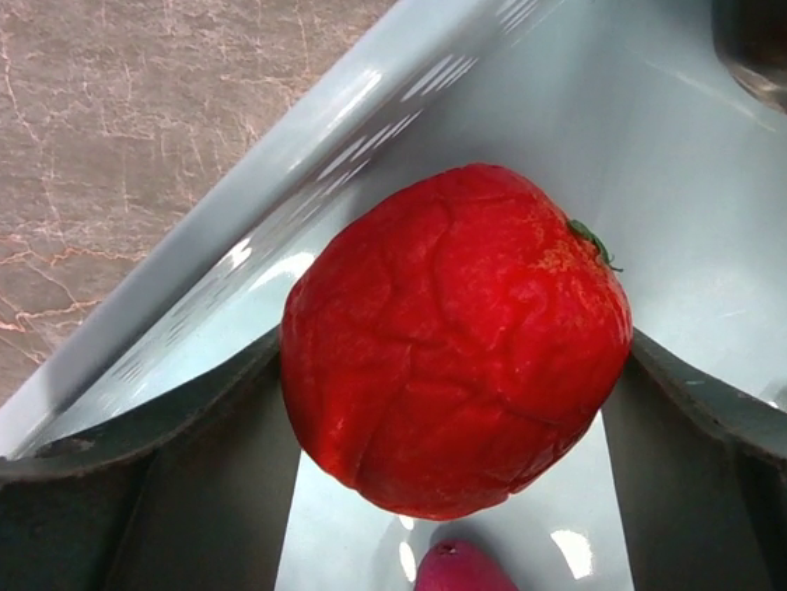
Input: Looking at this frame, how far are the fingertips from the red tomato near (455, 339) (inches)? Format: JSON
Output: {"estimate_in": 2.2}
